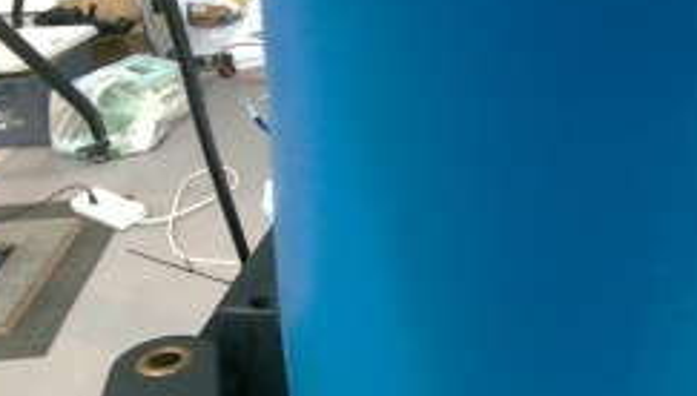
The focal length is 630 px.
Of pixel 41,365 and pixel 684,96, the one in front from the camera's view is pixel 684,96.
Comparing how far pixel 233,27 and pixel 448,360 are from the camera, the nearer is pixel 448,360.
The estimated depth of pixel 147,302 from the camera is 1.54m.
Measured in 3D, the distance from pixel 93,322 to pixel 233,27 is 2.08m.
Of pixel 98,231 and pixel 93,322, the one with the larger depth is pixel 98,231.
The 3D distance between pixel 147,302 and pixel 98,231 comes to 0.40m.
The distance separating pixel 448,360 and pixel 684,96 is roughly 0.03m.
